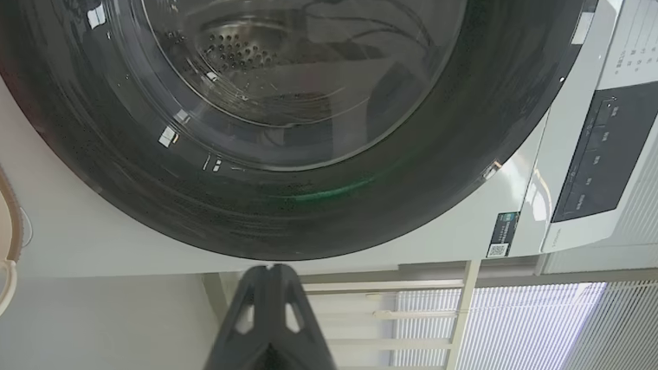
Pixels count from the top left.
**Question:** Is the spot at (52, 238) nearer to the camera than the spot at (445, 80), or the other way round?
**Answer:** The spot at (445, 80)

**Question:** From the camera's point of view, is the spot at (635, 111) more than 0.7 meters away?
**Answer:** No

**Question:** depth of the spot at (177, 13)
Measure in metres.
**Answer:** 0.376 meters

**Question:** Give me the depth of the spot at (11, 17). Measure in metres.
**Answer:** 0.298 meters

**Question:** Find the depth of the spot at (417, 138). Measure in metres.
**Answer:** 0.390 meters

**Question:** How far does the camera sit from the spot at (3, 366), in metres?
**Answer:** 0.522 meters

